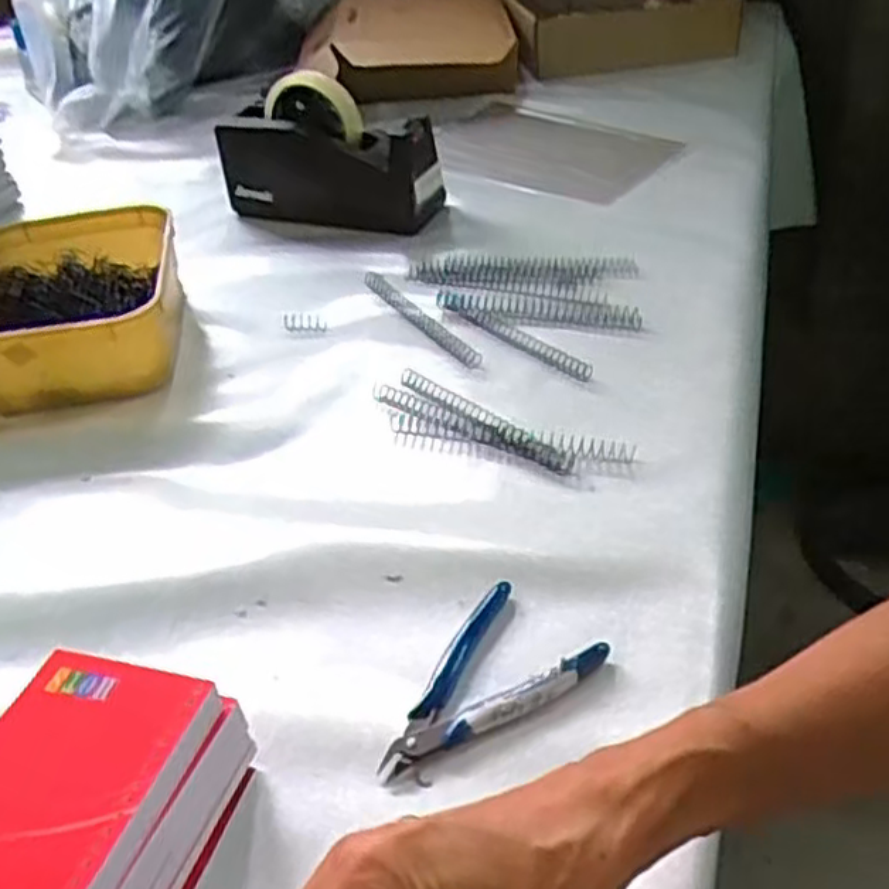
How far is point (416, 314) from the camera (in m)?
0.716
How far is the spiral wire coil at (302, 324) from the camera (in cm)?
73.0
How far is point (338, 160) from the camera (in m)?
0.835
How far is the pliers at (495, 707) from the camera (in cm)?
43.3
